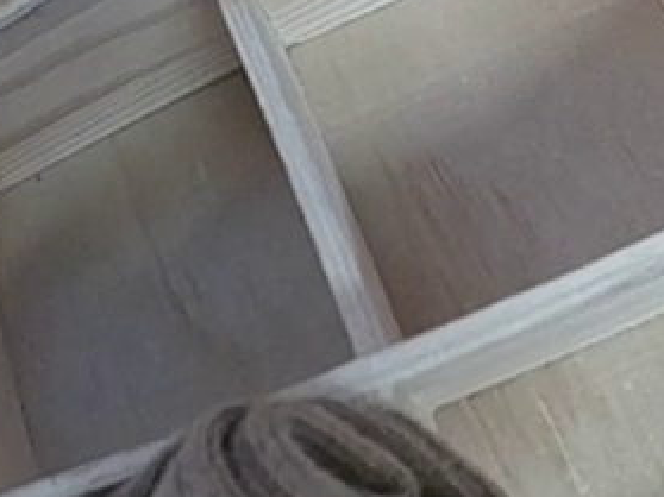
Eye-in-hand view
What distance separates pixel (x=496, y=124) from the camera? Report lengths in metres. Answer in JSON.

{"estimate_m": 0.145}

How far off is pixel (x=548, y=265) from pixel (x=496, y=124)? Report lengths in metres. Answer in JSON.

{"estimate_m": 0.027}

Are the camera and pixel (x=13, y=158) separated by more than 0.3 meters? Answer in JSON.

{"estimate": false}

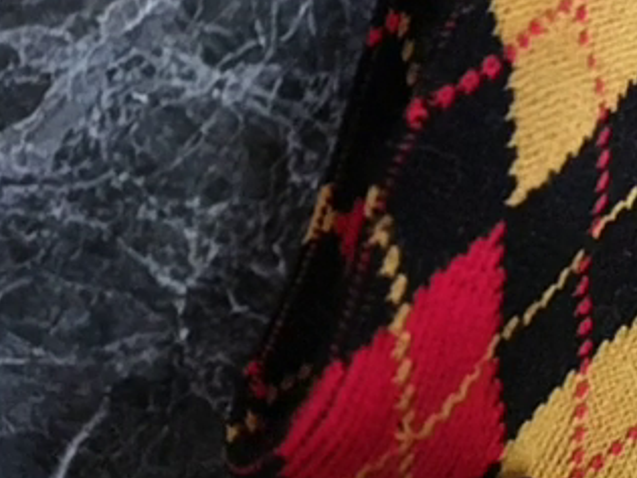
What distance separates pixel (x=334, y=436) from the camera? Report lengths in metres. Answer in JSON.

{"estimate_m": 0.082}

How far off is pixel (x=362, y=3) from pixel (x=334, y=436)? Report lengths in metres. Answer in JSON.

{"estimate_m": 0.064}

Are the camera and pixel (x=69, y=308) separated by more than 0.25 meters? Answer in JSON.

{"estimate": false}

